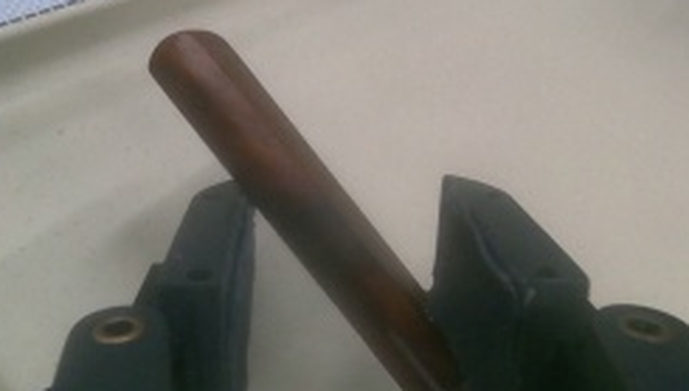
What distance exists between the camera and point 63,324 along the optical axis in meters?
0.106

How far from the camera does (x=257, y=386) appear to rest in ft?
0.378

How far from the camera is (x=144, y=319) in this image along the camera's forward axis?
6.7 centimetres

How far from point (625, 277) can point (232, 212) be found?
0.127m

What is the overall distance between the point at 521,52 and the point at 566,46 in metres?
0.024

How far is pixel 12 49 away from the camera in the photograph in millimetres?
124

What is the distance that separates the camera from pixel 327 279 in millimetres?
91

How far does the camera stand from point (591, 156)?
19.6 cm

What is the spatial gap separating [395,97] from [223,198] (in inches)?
3.66

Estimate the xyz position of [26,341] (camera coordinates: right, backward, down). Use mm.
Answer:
(-56, -102, 26)

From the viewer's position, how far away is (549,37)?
22.3 centimetres

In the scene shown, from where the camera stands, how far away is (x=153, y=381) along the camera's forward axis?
0.192 ft

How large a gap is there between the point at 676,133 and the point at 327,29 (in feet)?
0.426

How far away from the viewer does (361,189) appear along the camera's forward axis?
0.496 feet

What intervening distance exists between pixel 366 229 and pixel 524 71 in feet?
0.439

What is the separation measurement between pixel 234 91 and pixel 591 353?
57 mm

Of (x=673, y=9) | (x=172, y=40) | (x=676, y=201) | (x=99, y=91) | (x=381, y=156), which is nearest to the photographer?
(x=172, y=40)

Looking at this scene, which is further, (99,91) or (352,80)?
(352,80)

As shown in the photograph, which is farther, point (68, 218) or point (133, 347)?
point (68, 218)

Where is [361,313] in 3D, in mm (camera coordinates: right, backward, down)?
(2, -91, 18)

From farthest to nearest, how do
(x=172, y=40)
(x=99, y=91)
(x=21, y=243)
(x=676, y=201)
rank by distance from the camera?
(x=676, y=201), (x=99, y=91), (x=21, y=243), (x=172, y=40)

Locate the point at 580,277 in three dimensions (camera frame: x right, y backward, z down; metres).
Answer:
(0.028, -0.076, 0.010)

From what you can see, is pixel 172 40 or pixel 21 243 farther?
pixel 21 243
